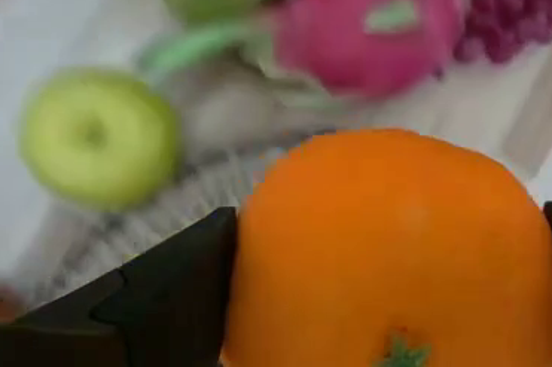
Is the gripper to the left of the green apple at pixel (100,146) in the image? Nope.
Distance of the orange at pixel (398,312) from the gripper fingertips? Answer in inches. 1.2 inches.
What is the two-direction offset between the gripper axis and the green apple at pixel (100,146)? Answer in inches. Left 4.9 inches, down 0.9 inches.
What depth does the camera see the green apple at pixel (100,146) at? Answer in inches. 9.0 inches.
